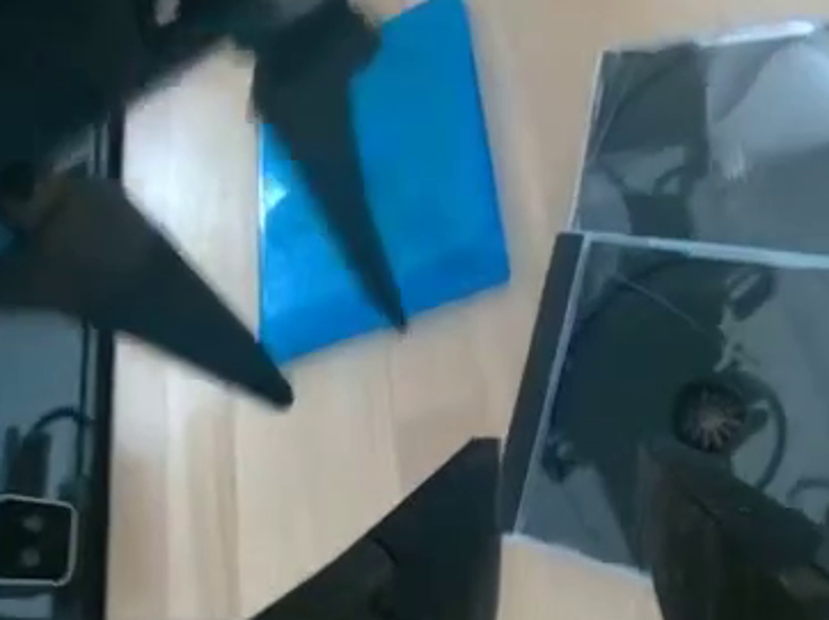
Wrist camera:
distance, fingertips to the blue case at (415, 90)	0.315 meters
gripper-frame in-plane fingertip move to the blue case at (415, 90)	0.058 meters left / 0.048 meters up
